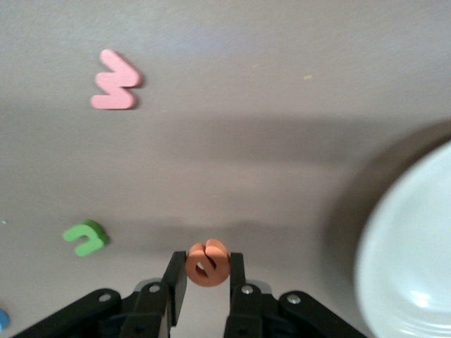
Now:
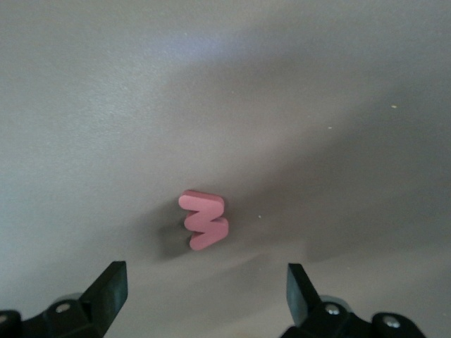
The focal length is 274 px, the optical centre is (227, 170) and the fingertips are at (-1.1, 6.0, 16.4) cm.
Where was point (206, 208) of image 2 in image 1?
[120, 73]
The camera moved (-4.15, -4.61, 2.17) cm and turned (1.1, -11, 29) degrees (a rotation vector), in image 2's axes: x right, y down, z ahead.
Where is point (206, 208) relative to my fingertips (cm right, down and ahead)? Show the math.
Same point in image 1: (120, 73)
Lens distortion: small
With the camera's turn undone = (120, 73) rotated by (-1.1, 11, -29) degrees = (146, 132)
Disparity in y = 132 - 208 = -76 px
Pixels from centre = 132 - 170 = -38 px
Depth = (focal length · move down - pixels from centre · move ahead) / disparity = (274 · (-4.61) - (-38) · 2.17) / (-76) = (-1263.14 - (-82.46)) / (-76) = -1180.68 / (-76) = 15.5 cm
Right of the camera = (x - centre x) · depth / focal length = (206 - 227) · 15.5 / 274 = -1.2 cm
Down from the camera = (y - centre y) · depth / focal length = (208 - 170) · 15.5 / 274 = 2.1 cm
From the fingertips = (right, down, depth) - fingertips = (-1.2, 2.1, 15.5) - (-1.1, 6.0, 16.4) = (-0.1, -3.9, -0.9) cm
Would the fingertips close on that exact spot? no
